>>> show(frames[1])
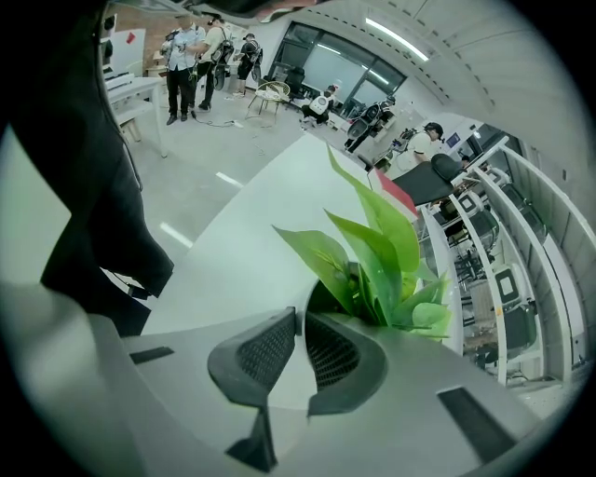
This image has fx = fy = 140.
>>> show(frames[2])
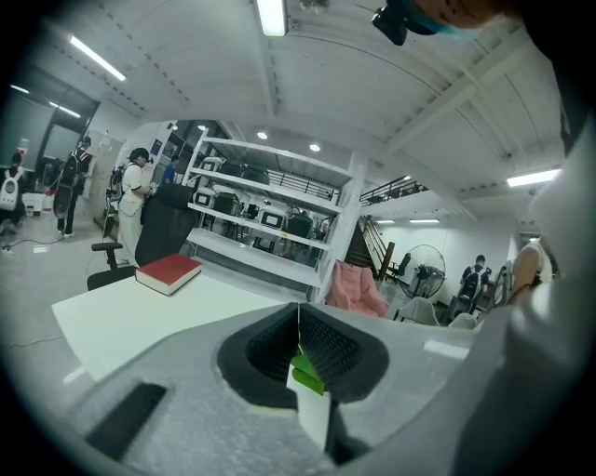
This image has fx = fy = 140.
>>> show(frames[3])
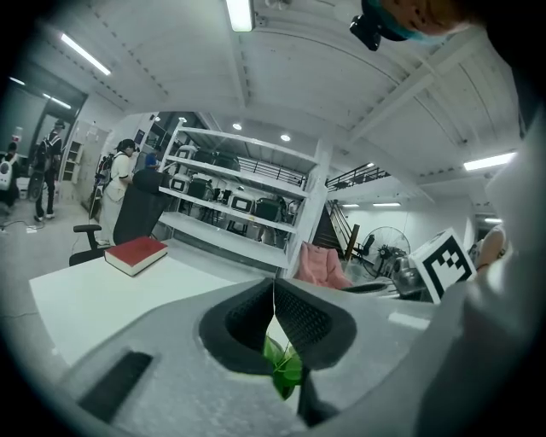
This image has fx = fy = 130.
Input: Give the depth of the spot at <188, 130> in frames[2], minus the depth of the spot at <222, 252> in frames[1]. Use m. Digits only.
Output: 3.675
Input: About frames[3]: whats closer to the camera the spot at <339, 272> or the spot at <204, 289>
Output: spot at <204, 289>
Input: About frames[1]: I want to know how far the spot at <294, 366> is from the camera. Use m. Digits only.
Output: 0.161
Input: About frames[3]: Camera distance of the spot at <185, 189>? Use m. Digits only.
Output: 1.517
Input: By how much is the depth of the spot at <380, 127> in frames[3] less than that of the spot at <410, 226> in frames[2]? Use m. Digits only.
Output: 3.091
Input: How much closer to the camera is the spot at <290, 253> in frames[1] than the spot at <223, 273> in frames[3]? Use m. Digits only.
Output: 1.359
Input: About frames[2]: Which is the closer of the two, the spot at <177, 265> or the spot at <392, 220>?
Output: spot at <177, 265>
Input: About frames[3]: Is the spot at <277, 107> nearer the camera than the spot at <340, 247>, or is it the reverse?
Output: spot at <277, 107>
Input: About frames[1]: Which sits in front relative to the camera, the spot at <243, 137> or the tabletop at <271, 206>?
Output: tabletop at <271, 206>
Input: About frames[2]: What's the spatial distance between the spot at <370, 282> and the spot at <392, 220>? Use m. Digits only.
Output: 4.895
